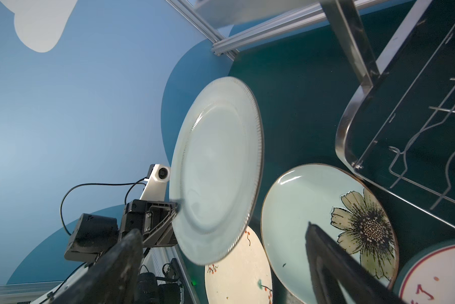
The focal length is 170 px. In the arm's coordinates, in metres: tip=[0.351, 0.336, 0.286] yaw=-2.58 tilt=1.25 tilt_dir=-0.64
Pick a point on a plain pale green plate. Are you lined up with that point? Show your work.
Plain pale green plate: at (219, 168)
Spot straight below the gripper: (354, 255)
Error right in the picture: about -0.063 m
Error up in the picture: about 0.084 m
Picture right, in the arm's axes = (cos(yaw), sin(yaw)) = (cos(-2.58), sin(-2.58)) = (-0.846, -0.533)
Picture up, in the arm's axes = (-sin(yaw), cos(yaw)) = (0.533, -0.846)
Move = error right * picture right + error up * picture up = -0.063 * (-0.846, -0.533) + 0.084 * (0.533, -0.846) = (0.098, -0.037) m
New position = tip + move = (0.351, 0.336) + (0.098, -0.037) = (0.449, 0.299) m
Length of the move = sqrt(0.098^2 + (-0.037)^2) = 0.105 m
Lined up (within 0.02 m)? 0.105 >= 0.02, so no
